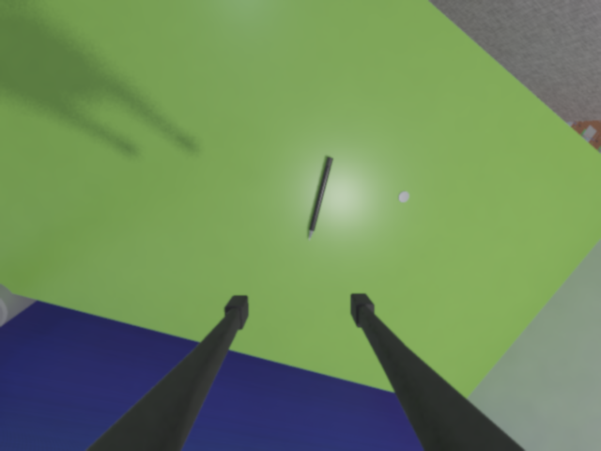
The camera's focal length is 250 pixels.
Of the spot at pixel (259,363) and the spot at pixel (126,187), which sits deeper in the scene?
The spot at pixel (259,363)
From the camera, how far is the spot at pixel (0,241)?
36.7 cm
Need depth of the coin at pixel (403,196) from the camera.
44.8 cm
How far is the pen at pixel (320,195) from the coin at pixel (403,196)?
15.6 cm
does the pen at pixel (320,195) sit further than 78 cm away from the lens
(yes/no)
No
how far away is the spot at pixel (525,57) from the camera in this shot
60.2 cm
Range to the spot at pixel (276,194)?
41.1 cm
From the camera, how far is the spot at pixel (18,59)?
30.6 cm
